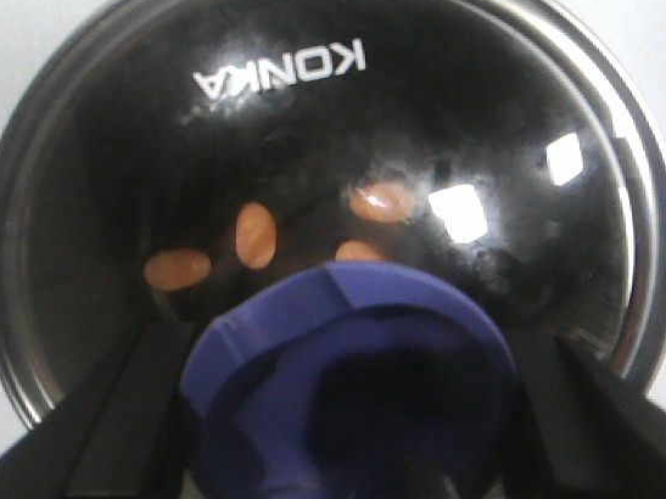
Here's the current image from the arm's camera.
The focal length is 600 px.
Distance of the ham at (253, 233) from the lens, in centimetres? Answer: 23.7
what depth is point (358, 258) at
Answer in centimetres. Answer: 23.8
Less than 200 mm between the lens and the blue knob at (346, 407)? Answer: Yes
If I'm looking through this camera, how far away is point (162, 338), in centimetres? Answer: 10.2
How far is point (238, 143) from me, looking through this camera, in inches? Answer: 8.5
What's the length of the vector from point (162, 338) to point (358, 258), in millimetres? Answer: 142
